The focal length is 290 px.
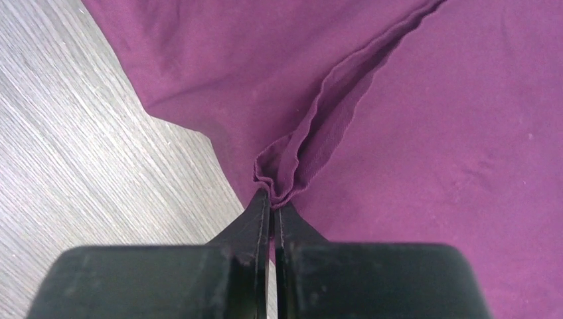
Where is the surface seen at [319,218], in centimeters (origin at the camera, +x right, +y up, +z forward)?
(2.6, -3.5, 17.9)

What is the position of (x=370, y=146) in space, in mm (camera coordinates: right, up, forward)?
(55, 10, 171)

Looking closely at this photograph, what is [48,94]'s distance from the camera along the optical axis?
0.179 m

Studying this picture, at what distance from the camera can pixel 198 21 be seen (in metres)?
0.161

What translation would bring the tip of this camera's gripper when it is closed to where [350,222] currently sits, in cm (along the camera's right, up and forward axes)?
(4.9, -2.0, 3.5)

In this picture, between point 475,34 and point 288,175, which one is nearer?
point 288,175

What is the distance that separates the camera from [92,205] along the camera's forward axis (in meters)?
0.206

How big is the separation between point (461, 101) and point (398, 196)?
0.068m

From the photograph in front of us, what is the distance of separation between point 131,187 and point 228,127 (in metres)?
0.111

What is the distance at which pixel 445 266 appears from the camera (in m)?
0.033

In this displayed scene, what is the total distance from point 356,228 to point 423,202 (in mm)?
47

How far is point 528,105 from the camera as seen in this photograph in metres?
0.178

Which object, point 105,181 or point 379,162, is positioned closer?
point 379,162

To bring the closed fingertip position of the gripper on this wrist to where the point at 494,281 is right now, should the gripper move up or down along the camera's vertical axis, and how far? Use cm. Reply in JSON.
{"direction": "down", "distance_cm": 7.6}

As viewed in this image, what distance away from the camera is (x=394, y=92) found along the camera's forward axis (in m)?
0.161

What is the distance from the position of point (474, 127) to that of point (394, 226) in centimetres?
7.9

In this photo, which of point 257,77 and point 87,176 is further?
point 87,176

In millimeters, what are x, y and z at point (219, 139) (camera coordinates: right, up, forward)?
(-31, 13, 151)

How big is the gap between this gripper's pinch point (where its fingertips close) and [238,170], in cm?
2.4

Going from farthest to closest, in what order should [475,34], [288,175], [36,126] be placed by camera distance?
1. [36,126]
2. [475,34]
3. [288,175]

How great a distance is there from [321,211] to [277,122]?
0.213 feet

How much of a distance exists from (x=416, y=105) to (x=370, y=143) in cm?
3.5

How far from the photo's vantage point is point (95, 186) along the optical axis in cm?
20.2

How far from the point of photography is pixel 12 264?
0.682ft

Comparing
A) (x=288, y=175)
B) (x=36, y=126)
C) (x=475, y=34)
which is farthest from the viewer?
(x=36, y=126)

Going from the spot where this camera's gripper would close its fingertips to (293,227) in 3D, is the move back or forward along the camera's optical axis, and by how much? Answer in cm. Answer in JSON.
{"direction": "back", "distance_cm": 5.6}

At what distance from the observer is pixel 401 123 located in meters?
0.169
